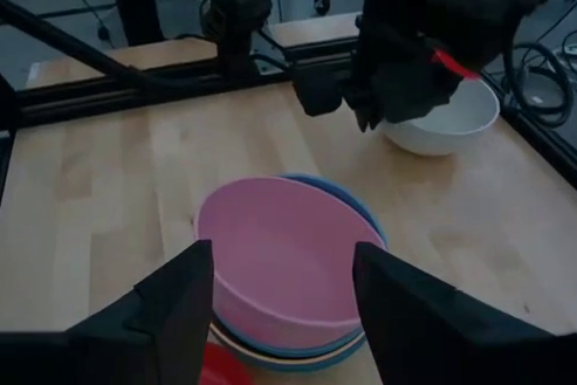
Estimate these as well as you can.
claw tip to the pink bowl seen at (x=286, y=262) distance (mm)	222
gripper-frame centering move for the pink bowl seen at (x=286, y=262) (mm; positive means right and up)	[26, -115]
